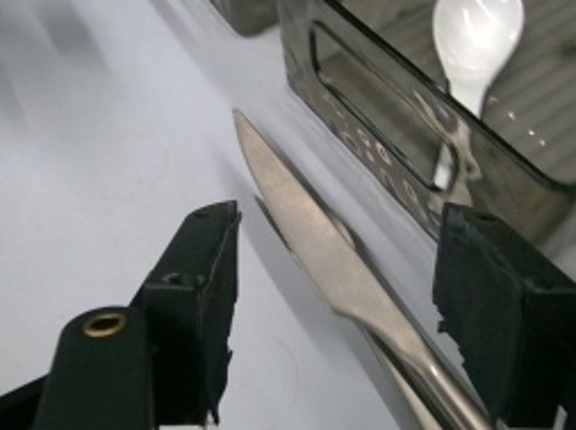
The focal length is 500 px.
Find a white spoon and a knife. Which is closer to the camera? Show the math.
White spoon: at (479, 14), depth ≈ 24.5 cm
Knife: at (347, 285), depth ≈ 18.6 cm
Depths: 18.6 < 24.5
Closer to the camera: knife
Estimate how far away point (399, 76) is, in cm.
16.0
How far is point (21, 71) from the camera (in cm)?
28.6
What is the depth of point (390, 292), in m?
0.19
